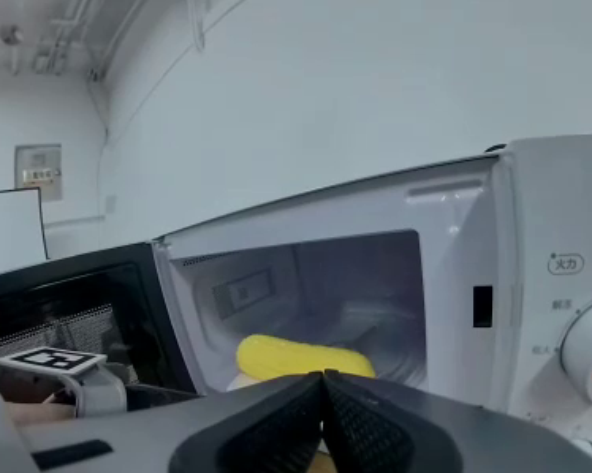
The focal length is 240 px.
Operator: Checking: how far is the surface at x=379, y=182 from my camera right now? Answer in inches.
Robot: 4.5
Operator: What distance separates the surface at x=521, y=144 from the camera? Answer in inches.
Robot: 2.2
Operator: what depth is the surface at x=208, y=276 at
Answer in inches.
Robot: 12.4
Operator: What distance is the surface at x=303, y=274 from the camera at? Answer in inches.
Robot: 18.0
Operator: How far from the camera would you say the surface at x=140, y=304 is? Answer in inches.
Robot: 9.6
